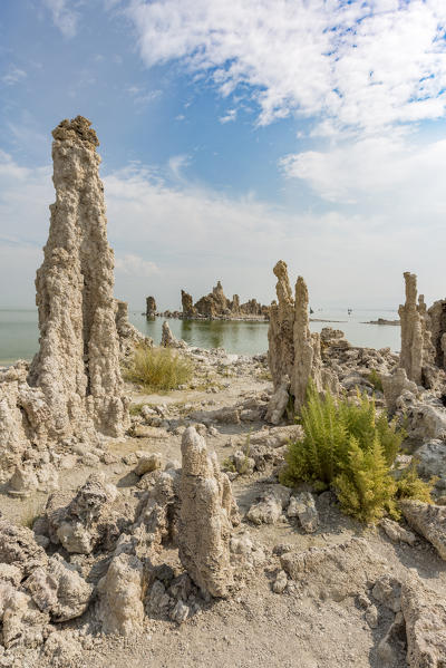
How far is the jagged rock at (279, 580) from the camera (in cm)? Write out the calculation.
Opposite edges: (283, 570), (274, 593)
True span ~ 19.1 cm
Span in pixels = sqrt((283 - 274)**2 + (593 - 570)**2) = 25 px
Focal length ~ 360 px
Depth = focal length * true span / span in pixels = 360 * 19.1 / 25 = 275.0 cm
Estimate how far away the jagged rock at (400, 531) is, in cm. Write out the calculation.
Opposite edges: (379, 522), (414, 544)
True span ~ 40.1 cm
Span in pixels = sqrt((414 - 379)**2 + (544 - 522)**2) = 41 px
Depth = focal length * true span / span in pixels = 360 * 40.1 / 41 = 352.1 cm
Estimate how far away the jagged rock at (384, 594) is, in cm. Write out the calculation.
Opposite edges: (390, 575), (390, 610)
True span ~ 27.4 cm
Span in pixels = 610 - 575 = 35 px
Depth = focal length * true span / span in pixels = 360 * 27.4 / 35 = 281.8 cm
